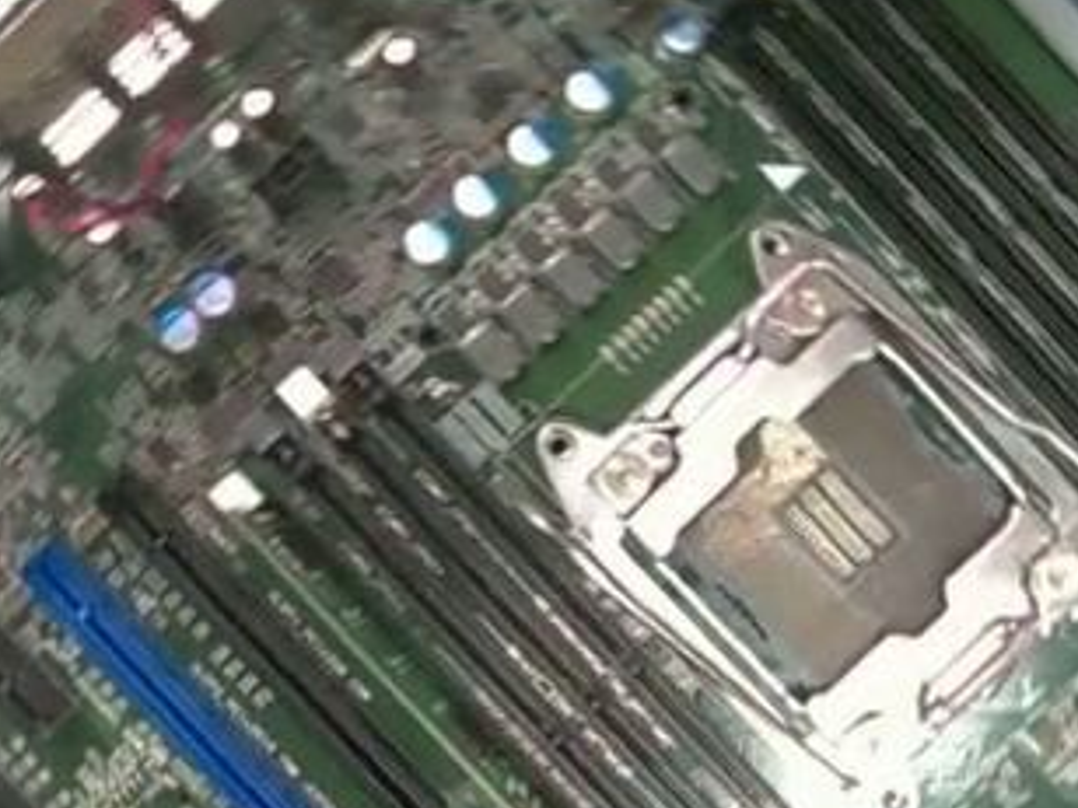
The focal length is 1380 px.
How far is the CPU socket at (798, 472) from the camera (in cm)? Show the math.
True size ≈ 8.3 cm
Edges: (689, 363), (998, 673)
Size in the image = √((998 − 689)² + (673 − 363)²) = 438 px
Distance = focal length × true size / size in the image = 1380 × 8.3 / 438 = 26.2 cm
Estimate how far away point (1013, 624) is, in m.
0.261
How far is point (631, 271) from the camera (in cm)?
26.5
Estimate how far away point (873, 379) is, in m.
0.262
